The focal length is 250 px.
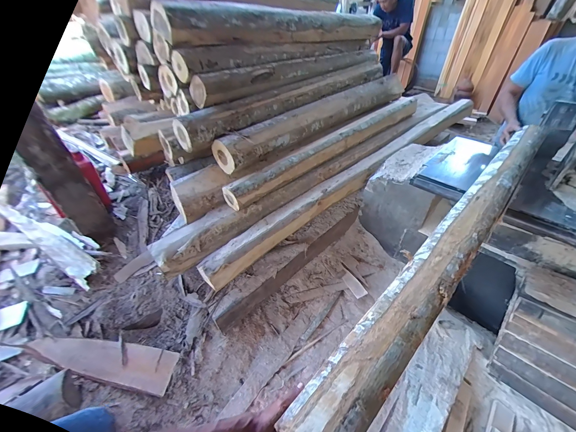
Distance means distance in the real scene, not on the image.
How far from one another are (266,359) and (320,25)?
217.8cm

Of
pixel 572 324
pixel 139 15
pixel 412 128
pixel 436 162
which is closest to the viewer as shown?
pixel 572 324

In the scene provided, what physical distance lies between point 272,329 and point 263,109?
1.33 m

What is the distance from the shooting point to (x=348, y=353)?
53.5cm

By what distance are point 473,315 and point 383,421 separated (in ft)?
3.26

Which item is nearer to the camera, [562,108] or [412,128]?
[562,108]

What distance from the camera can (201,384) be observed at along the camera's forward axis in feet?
4.08

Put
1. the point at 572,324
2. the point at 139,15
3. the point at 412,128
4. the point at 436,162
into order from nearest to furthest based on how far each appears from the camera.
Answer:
1. the point at 572,324
2. the point at 139,15
3. the point at 436,162
4. the point at 412,128

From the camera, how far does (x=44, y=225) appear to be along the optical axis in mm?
1659

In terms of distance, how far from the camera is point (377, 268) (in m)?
1.80

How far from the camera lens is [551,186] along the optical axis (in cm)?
121.2

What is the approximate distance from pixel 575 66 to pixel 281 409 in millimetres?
2107

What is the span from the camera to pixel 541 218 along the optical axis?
1.07 metres

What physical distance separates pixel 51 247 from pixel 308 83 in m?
1.90

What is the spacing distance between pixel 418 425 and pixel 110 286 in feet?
5.70

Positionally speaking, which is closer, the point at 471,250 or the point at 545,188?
the point at 471,250

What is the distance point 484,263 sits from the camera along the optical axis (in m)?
1.64

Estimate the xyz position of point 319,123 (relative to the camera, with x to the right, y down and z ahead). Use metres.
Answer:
(0.221, -0.649, 1.727)

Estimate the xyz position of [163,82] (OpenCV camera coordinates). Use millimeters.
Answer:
(-726, -779, 1437)

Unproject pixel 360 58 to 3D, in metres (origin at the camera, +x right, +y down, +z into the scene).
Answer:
(0.635, -1.376, 2.142)

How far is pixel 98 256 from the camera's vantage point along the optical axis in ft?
4.65

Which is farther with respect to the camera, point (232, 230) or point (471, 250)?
point (232, 230)

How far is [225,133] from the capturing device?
1374 mm
